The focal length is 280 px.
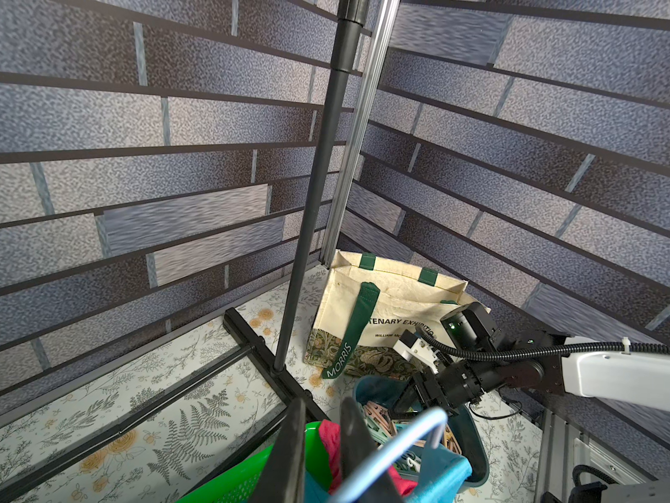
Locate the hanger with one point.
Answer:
(391, 449)

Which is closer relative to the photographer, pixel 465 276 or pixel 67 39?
pixel 67 39

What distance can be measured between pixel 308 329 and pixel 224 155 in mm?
439

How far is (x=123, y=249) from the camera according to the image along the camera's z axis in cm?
48.3

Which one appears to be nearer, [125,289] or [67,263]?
[67,263]

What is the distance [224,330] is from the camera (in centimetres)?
66.1

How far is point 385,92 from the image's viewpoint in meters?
0.767

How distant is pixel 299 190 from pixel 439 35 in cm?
47.3

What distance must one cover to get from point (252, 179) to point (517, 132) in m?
0.580

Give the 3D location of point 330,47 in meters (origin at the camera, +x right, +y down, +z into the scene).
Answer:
(-0.012, -0.441, 0.650)

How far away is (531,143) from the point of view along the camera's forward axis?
0.608m

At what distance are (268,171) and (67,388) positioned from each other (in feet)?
1.825

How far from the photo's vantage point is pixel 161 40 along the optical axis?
0.396 metres

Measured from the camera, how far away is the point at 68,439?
42.4cm

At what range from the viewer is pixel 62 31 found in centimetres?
31.5

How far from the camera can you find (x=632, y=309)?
58.5 centimetres

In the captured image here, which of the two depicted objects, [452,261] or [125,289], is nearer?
[125,289]

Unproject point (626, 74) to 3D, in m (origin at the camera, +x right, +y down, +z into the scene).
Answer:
(0.491, -0.281, 0.505)
